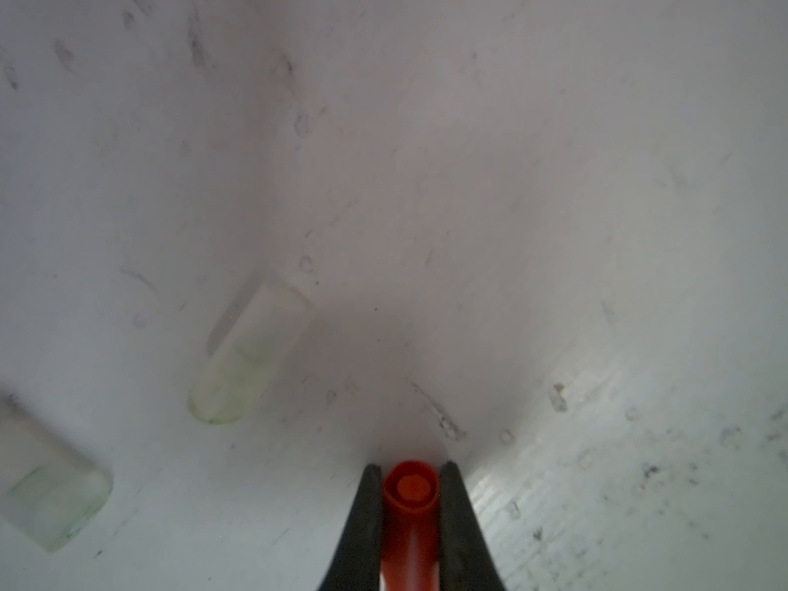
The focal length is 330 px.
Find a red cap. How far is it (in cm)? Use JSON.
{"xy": [410, 485], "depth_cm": 8.3}
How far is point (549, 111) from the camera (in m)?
0.080
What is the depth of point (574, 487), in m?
0.094
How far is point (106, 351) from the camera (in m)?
0.095
